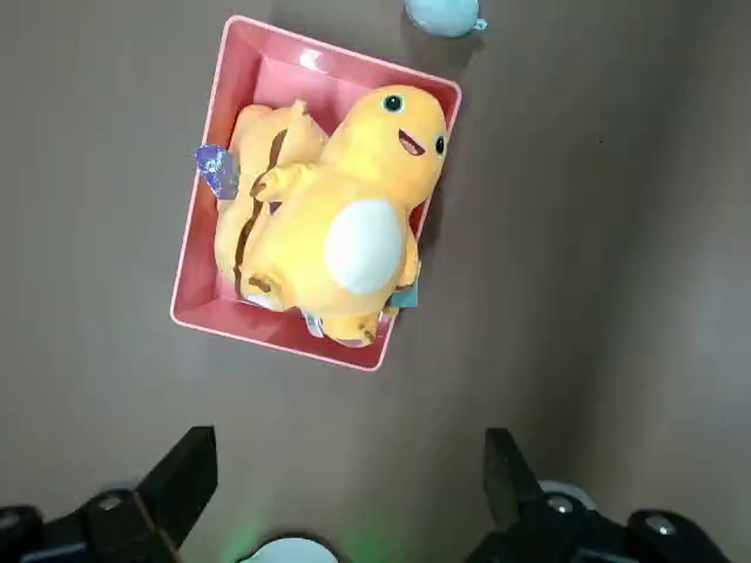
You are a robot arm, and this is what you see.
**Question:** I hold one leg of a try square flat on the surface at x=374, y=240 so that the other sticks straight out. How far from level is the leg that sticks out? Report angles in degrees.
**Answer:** 61

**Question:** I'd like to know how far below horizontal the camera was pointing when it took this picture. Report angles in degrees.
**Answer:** 79

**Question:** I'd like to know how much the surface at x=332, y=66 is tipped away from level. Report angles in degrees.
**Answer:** 88

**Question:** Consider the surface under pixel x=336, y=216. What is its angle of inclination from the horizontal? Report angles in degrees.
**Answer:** 30

